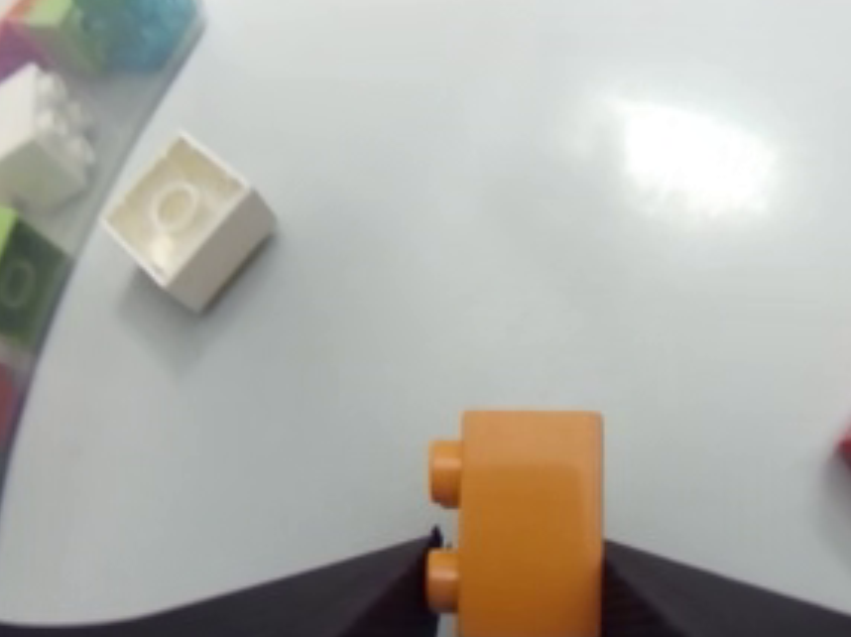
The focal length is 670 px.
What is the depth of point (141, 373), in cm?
15.7
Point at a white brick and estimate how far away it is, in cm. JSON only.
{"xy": [188, 215], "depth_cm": 14.6}
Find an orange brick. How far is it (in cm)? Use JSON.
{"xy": [522, 498], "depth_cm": 9.5}
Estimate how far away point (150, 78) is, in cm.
17.0
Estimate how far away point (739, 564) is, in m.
0.141
